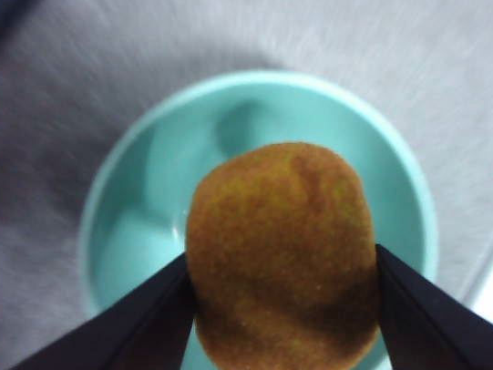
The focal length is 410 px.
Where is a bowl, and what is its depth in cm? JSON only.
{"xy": [125, 241], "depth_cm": 16.0}
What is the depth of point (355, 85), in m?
0.211
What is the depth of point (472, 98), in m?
0.224
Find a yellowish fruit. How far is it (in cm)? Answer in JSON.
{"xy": [280, 253], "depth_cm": 10.0}
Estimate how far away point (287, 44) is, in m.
0.205
